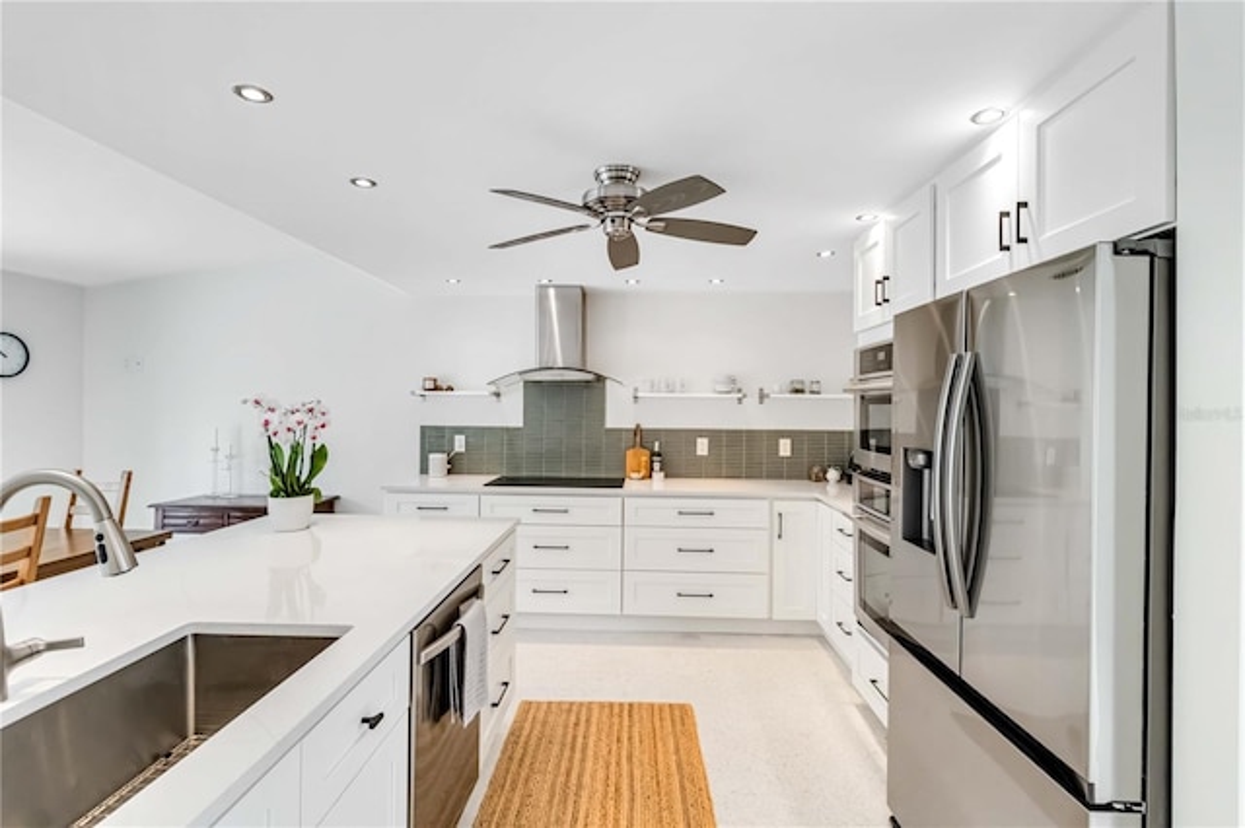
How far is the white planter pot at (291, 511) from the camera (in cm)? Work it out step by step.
Opposite edges: (267, 510), (314, 510)
Real span ≈ 17.7 cm
Apparent span = 314 - 267 = 47 px
Focal length ≈ 620 px
Distance = focal length * real span / apparent span = 620 * 17.7 / 47 = 233.5 cm
